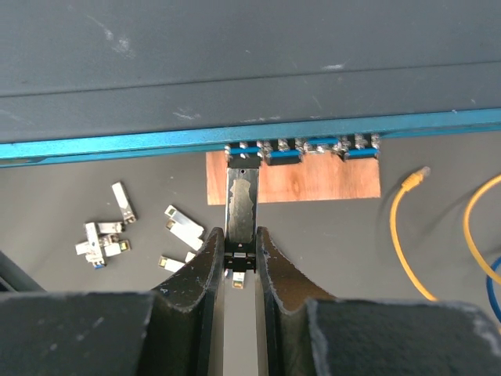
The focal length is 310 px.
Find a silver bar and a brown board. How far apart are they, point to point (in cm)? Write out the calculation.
Silver bar: at (129, 217), depth ≈ 40.1 cm
Brown board: at (322, 178), depth ≈ 39.3 cm
Difference in the image plane ≈ 25.6 cm
Depth difference = 40.1 - 39.3 = 0.8 cm
Distance = √(difference in the image plane² + depth difference²) = √(25.6² + 0.8²) = 25.6 cm
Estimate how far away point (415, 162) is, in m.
0.40
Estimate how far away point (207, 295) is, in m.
0.07
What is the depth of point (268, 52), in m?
0.10
